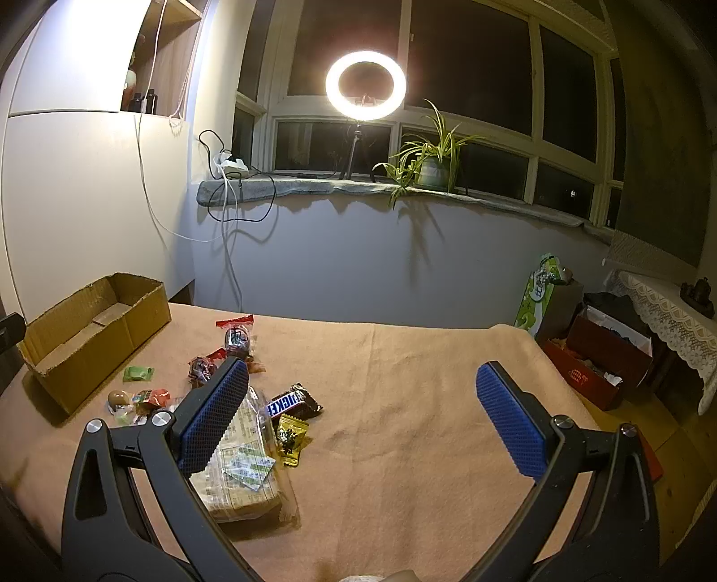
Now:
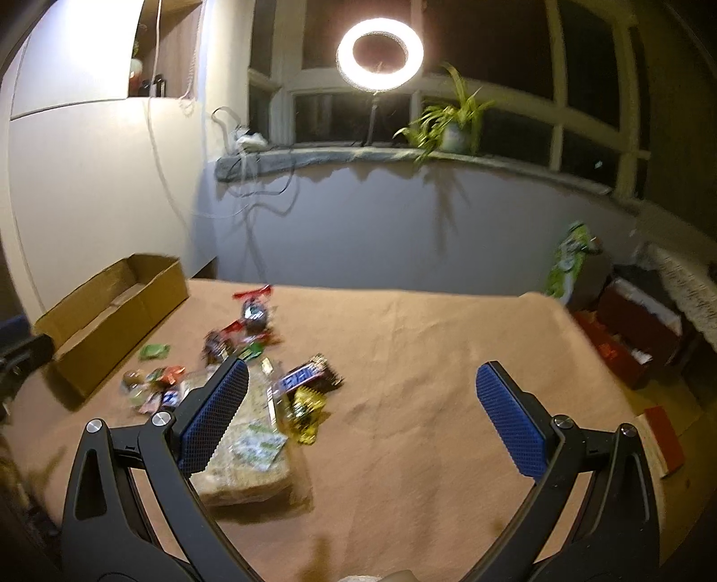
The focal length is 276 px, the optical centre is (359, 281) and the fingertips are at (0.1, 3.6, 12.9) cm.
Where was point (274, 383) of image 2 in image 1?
[258, 409]
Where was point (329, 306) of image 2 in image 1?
[307, 337]
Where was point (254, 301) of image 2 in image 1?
[236, 329]
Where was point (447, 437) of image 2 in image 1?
[422, 460]
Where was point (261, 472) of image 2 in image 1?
[252, 491]
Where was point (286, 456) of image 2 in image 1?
[275, 477]
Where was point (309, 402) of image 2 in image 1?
[292, 427]
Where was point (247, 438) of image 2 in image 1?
[238, 460]
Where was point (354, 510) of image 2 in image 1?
[339, 527]
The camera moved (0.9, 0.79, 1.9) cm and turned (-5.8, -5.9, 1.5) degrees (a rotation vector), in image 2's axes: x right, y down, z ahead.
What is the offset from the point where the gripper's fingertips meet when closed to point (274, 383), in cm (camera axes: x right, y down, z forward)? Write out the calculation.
In image 1: (258, 409)
Lens distortion: too large to triangulate
Estimated depth ≈ 22.5 cm
Right of the camera ≈ -7.7 cm
Down from the camera ≈ 9.0 cm
Offset = (right, down, depth) - fingertips = (-7.7, 9.0, 22.5) - (0.1, 3.6, 12.9) = (-7.8, 5.4, 9.6) cm
Is that point where the fingertips would close? no
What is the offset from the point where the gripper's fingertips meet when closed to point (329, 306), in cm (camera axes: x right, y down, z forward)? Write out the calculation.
In image 1: (307, 337)
Lens distortion: too large to triangulate
Estimated depth ≈ 37.0 cm
Right of the camera = (x - centre x) × depth / focal length = (329 - 359) × 37.0 / 276 = -4.0 cm
Down from the camera = (y - centre y) × depth / focal length = (306 - 281) × 37.0 / 276 = 3.4 cm
Offset = (right, down, depth) - fingertips = (-4.0, 3.4, 37.0) - (0.1, 3.6, 12.9) = (-4.1, -0.2, 24.1) cm
Is that point where the fingertips would close? no
